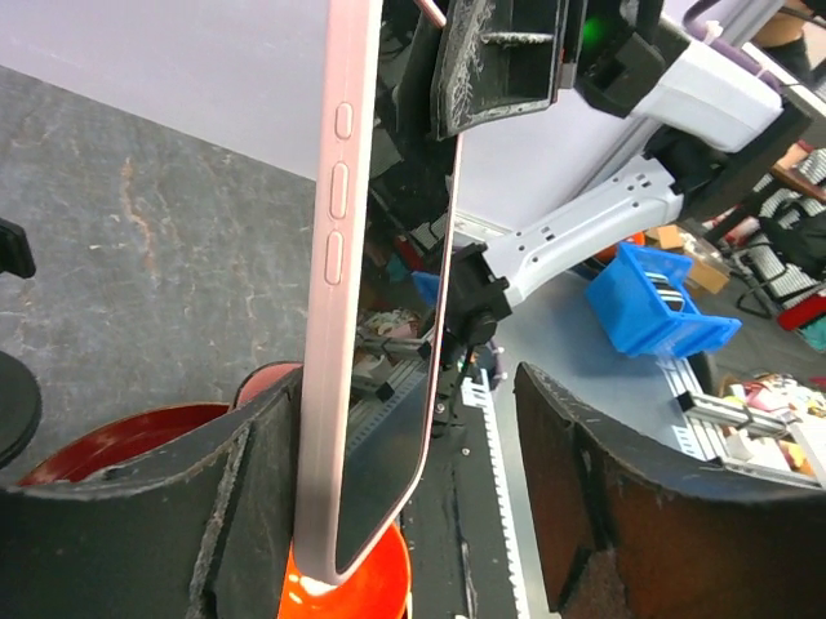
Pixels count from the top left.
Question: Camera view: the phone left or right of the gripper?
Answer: Left

